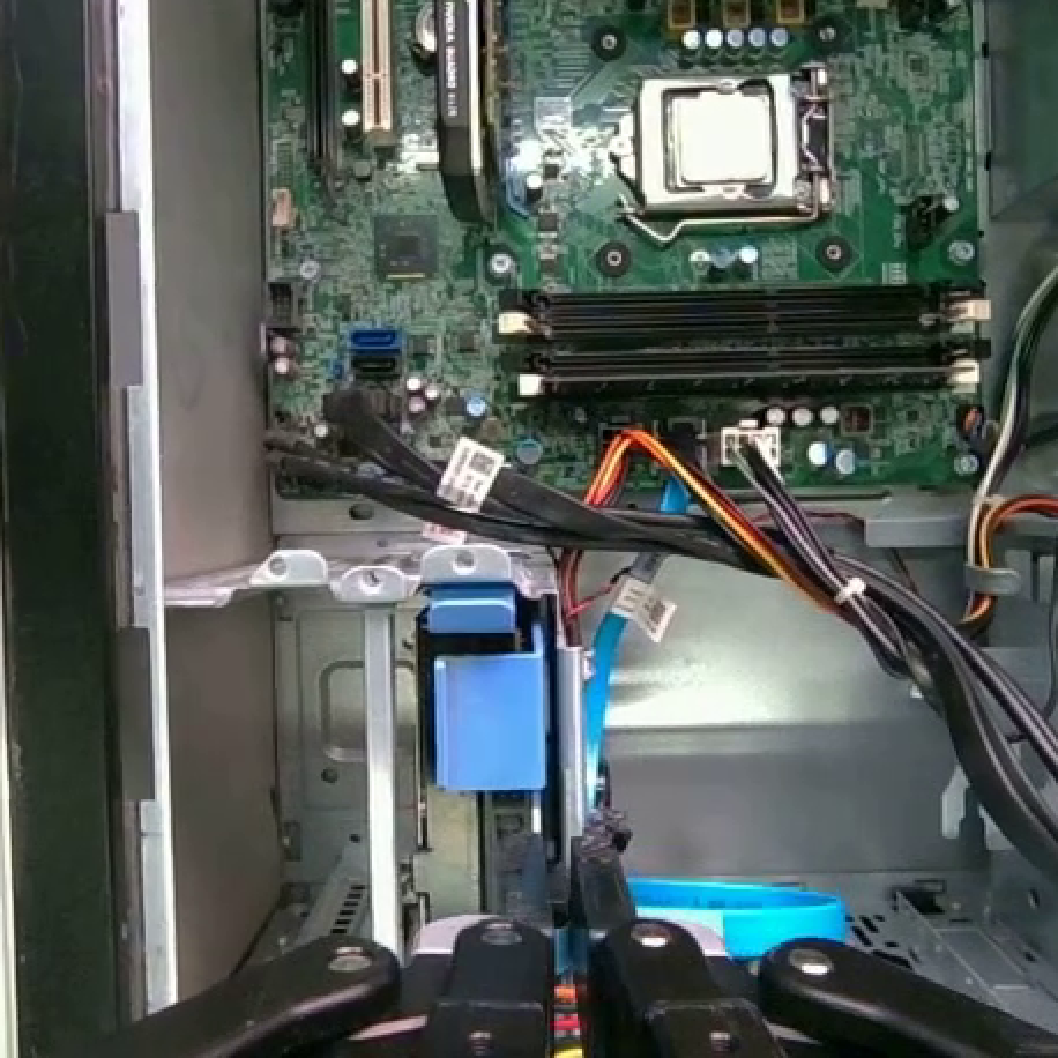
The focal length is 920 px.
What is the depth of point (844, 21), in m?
0.311
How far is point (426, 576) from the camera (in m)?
0.175
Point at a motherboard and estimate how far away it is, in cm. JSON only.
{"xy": [592, 192], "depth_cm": 31.4}
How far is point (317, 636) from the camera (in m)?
0.332
